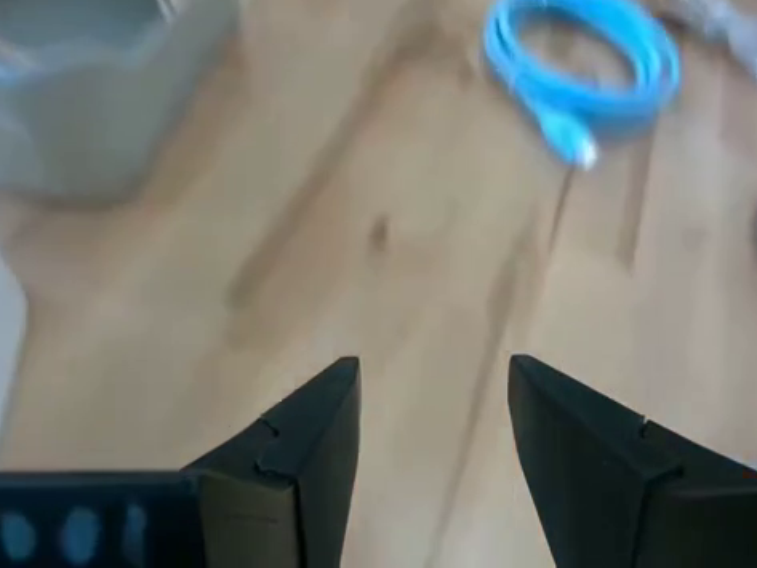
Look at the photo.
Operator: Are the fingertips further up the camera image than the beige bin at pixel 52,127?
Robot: no
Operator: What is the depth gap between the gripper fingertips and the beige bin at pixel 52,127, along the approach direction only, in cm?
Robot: 10.1
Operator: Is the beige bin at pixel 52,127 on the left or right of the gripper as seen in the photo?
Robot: left
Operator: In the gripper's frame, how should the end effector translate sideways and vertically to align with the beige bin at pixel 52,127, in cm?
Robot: 13.5 to the left and 4.6 up
